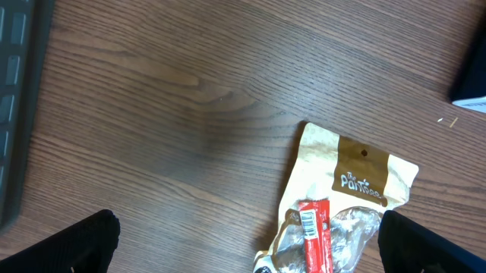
- How far should the end effector advance along its axis to be level with the packet @ (346, 174)?
A) 15 centimeters
B) 26 centimeters
C) 8 centimeters
D) 46 centimeters
- A
- How far should the hand move laterally to line up with the packet @ (346, 174)?
A) right: 11 centimeters
B) left: 11 centimeters
- A
